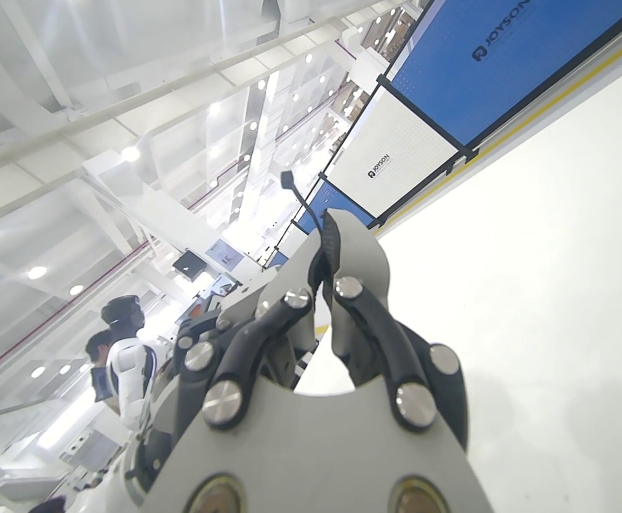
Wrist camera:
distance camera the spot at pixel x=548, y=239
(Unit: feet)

0.7 ft

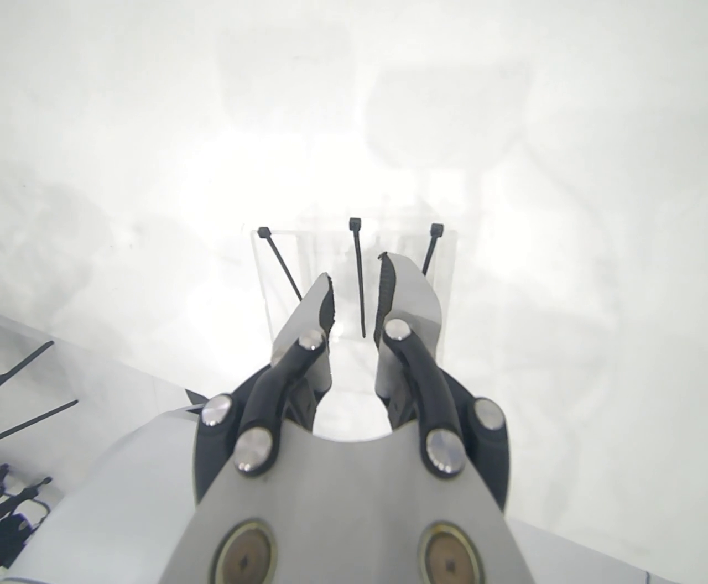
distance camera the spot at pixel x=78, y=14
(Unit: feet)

0.4 ft

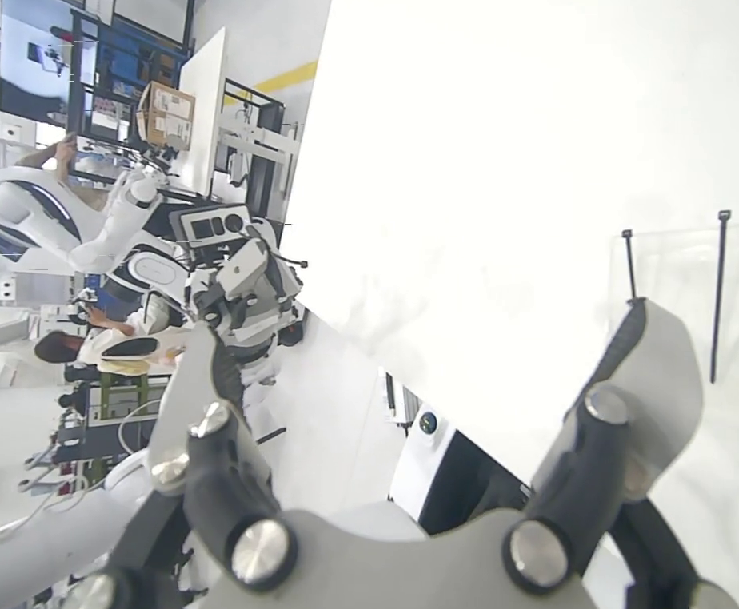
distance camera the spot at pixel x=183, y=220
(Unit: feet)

1.1 ft

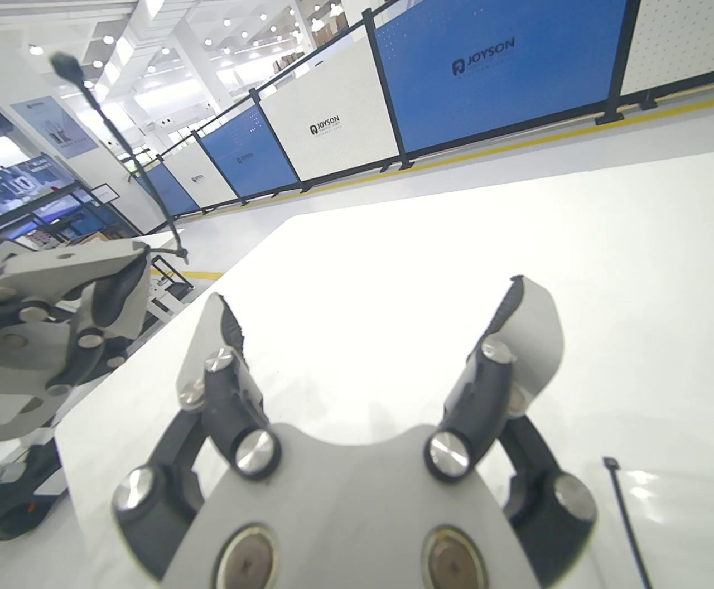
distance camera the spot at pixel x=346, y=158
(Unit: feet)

8.0 ft

